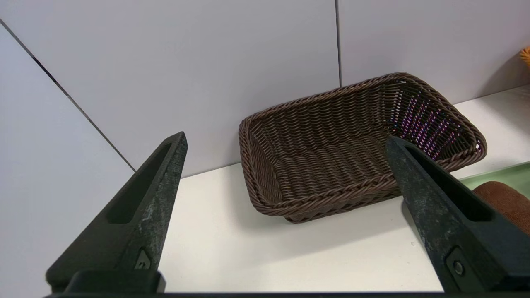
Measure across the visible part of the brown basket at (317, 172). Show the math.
Real size ~ 29.7 cm
Edges: (244, 176), (463, 116)
Size in the image = sqrt((463 - 244)**2 + (176 - 116)**2) = 227 px
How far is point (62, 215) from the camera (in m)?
0.328
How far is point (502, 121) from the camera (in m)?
0.446
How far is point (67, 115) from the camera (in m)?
0.381
